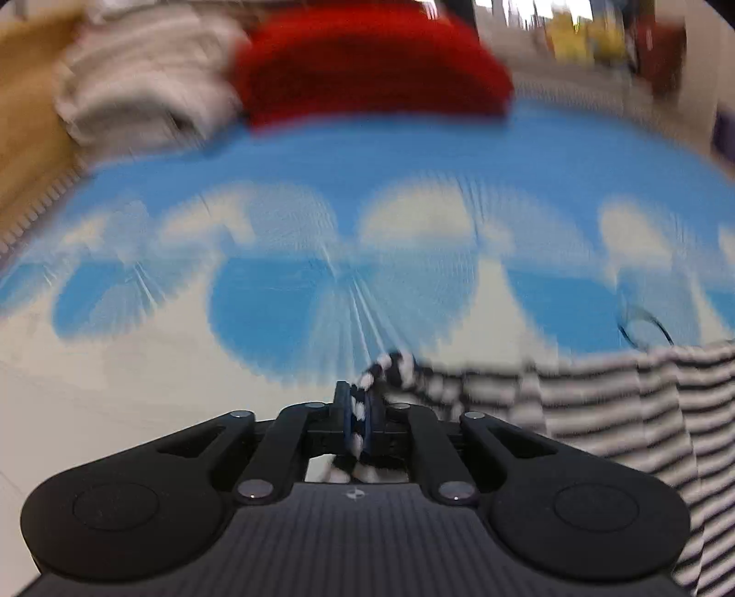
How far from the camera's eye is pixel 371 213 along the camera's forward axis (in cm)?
38.2

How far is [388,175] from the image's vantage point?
45.0 cm

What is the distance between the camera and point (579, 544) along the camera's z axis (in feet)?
0.12

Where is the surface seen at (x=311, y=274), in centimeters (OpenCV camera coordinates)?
(-4.6, -3.1, 31.6)

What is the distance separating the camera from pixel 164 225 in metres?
0.41

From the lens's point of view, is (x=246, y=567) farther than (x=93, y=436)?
No

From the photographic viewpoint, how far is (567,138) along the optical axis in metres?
0.56

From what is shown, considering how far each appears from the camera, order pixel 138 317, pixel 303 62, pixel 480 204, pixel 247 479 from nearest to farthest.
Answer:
1. pixel 247 479
2. pixel 138 317
3. pixel 480 204
4. pixel 303 62

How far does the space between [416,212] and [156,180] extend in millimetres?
497

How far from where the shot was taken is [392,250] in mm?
334

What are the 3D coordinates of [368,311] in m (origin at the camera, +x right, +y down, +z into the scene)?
(0.007, 0.003, 0.281)

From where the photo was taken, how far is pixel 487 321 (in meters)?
0.27

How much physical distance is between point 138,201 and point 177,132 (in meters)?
0.22

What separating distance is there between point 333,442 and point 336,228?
0.982 feet

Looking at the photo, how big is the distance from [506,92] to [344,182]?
17.11 inches

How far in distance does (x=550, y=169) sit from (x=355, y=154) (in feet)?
1.05

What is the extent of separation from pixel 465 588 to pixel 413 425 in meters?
0.06

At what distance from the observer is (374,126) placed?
611 millimetres

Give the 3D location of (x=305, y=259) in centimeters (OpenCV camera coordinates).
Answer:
(-5.4, -4.7, 33.3)

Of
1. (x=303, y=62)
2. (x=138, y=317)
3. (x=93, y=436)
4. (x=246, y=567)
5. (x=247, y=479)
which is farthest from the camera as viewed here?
(x=303, y=62)

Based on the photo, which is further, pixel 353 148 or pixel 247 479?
pixel 353 148

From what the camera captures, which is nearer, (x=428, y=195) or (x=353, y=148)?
(x=428, y=195)

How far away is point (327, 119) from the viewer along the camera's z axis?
24.62 inches
